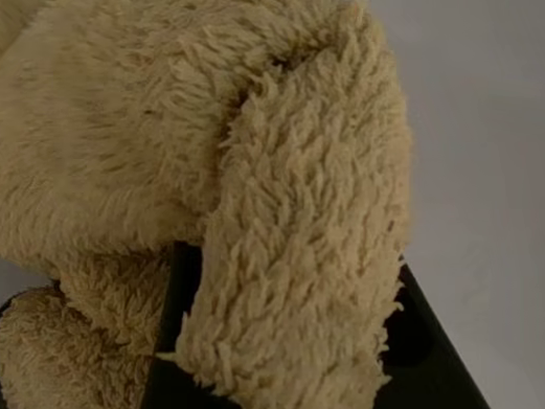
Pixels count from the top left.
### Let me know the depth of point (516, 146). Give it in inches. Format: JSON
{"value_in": 7.7}

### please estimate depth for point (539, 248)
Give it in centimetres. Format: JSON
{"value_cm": 20.4}

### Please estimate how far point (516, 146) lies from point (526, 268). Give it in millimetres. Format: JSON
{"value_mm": 38}

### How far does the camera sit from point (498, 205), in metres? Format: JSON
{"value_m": 0.201}

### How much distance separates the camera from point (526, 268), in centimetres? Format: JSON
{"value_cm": 20.7}

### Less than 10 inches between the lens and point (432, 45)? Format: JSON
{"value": true}

